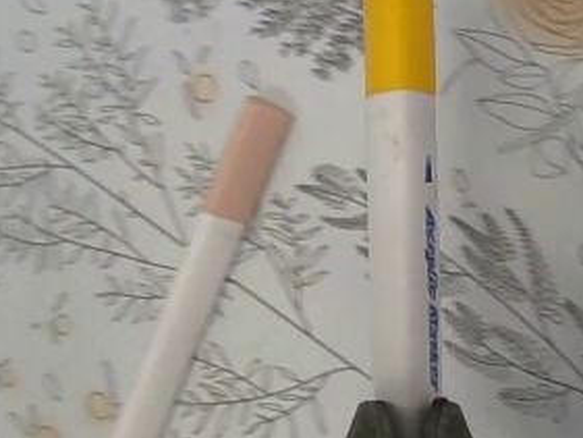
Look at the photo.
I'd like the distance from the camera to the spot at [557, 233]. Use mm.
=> 181
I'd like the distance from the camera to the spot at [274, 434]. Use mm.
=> 217
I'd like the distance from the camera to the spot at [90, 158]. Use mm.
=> 246
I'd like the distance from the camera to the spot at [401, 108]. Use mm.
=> 140
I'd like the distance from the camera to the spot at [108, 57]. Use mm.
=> 243
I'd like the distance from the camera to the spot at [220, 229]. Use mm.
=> 224
